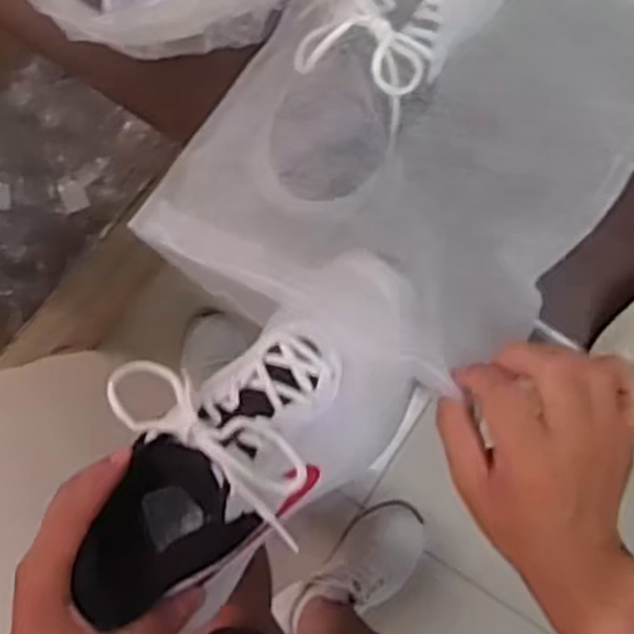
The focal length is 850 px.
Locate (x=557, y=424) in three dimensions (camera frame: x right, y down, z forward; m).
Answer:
(0.123, 0.054, 0.463)

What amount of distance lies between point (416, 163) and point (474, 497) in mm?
195

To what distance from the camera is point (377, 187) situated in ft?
1.692

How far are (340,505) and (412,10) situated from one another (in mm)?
1117

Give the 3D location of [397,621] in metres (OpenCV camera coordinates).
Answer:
(0.125, 0.483, 1.457)

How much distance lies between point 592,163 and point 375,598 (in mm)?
1071

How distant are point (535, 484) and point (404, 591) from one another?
1048 mm

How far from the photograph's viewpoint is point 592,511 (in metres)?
0.484

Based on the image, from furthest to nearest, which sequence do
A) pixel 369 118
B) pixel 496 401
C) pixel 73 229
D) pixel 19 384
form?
pixel 19 384 → pixel 73 229 → pixel 369 118 → pixel 496 401

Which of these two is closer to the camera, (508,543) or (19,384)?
(508,543)

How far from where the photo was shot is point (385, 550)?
1468 millimetres

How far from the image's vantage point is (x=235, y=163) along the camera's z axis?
0.543 m

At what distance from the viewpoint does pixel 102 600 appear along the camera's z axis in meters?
0.494

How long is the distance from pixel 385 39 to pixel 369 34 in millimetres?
11

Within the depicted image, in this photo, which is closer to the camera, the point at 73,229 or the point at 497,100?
the point at 497,100

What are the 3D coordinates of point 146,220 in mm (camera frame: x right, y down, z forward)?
(-114, -65, 563)

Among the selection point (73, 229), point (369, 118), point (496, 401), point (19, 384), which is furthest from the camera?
point (19, 384)

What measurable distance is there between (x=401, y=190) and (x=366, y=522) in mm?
1058

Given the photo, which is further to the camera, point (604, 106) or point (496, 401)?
point (604, 106)

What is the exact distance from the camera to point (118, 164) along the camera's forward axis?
1.090 m

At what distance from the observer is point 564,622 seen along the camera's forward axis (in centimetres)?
49.7

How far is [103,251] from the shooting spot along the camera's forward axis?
972 mm

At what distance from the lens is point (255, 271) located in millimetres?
491
